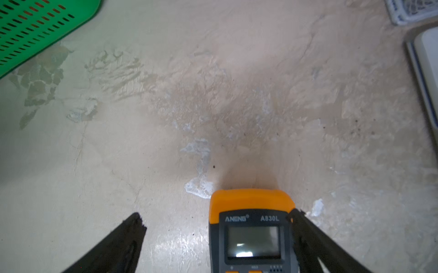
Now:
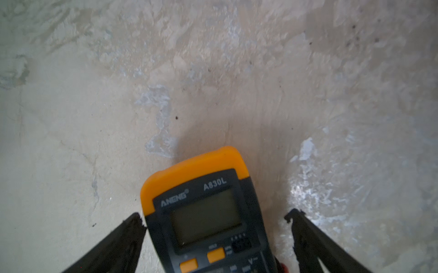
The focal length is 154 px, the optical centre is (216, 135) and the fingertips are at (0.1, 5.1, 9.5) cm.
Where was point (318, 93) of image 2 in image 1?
[328, 165]
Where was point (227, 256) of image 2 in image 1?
out of view
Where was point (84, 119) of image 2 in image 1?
[135, 156]
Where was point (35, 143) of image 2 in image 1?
[89, 169]
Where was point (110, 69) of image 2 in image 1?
[165, 120]
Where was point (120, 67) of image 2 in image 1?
[173, 120]
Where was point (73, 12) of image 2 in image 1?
[143, 74]
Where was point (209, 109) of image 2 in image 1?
[241, 164]
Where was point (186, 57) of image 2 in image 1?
[228, 122]
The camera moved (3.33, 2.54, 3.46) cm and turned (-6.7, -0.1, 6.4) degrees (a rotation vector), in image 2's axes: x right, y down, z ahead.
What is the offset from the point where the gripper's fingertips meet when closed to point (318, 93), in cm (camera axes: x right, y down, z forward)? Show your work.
Same point in image 1: (328, 165)
Lens distortion: small, but non-square pixels can throw off triangulation
Depth: about 11.0 cm
Right of the camera: about 7.3 cm
Down from the camera: about -2.8 cm
From the fingertips = (right, down, depth) - fingertips = (7.3, -2.8, 11.0) - (0.1, 5.1, 9.5) = (7.2, -7.9, 1.5) cm
Would the fingertips close on that exact spot? no
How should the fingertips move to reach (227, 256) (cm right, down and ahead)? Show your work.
Same point in image 1: out of view, so can't triangulate
Depth: about 8.7 cm
Right of the camera: about 0.6 cm
Down from the camera: about 6.5 cm
From the fingertips = (right, down, depth) - fingertips = (0.6, 6.5, 8.7) - (0.1, 5.1, 9.5) = (0.5, 1.4, -0.8) cm
Would the fingertips close on that exact spot? yes
